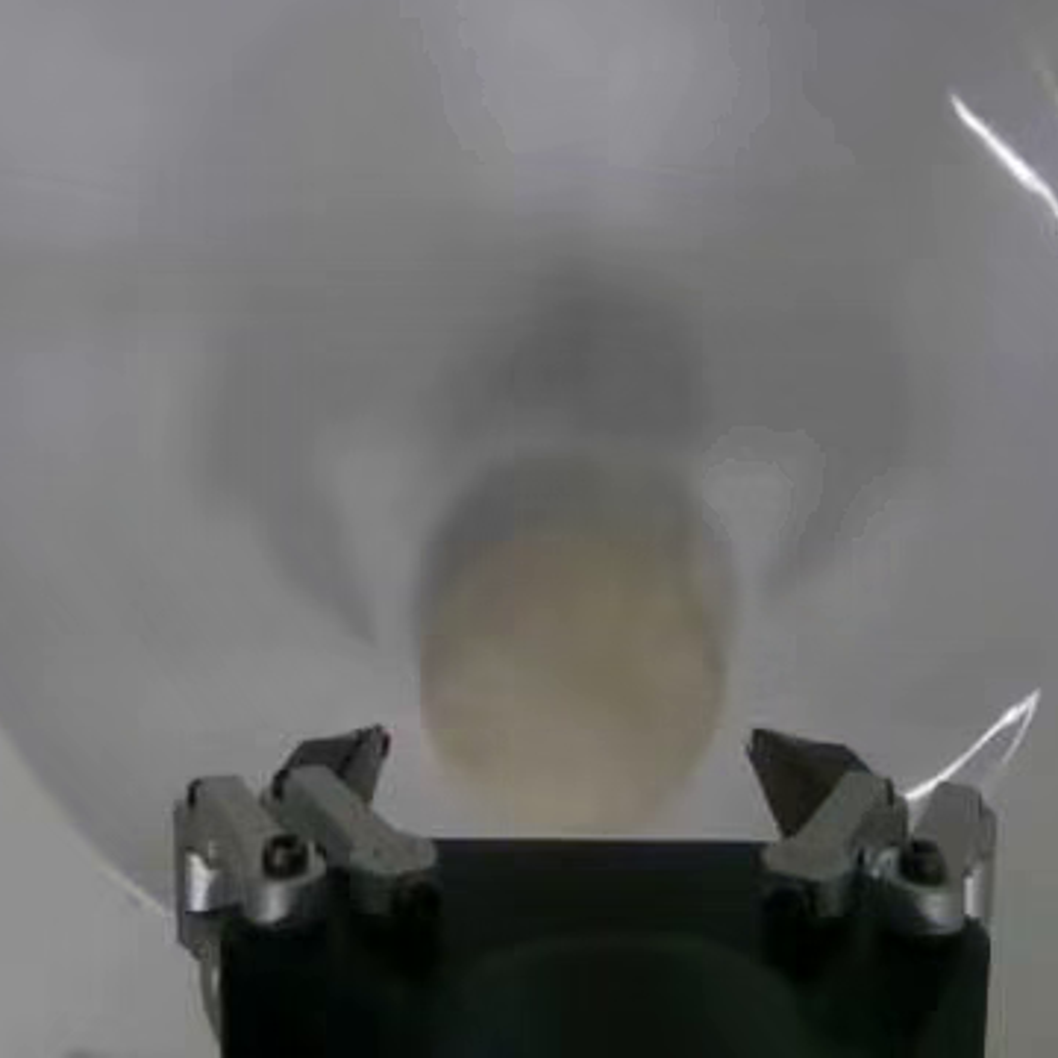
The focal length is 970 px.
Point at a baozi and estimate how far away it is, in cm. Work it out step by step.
Position in the image: (574, 650)
Edges: (424, 675), (721, 675)
Apparent size = 721 - 424 = 297 px
Physical size ~ 8.2 cm
Depth = focal length * physical size / apparent size = 970 * 8.2 / 297 = 26.8 cm
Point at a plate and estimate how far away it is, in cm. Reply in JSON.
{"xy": [166, 451], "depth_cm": 24.0}
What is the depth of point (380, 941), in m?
0.140
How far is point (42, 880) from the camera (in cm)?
25.2
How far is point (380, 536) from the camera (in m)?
0.250
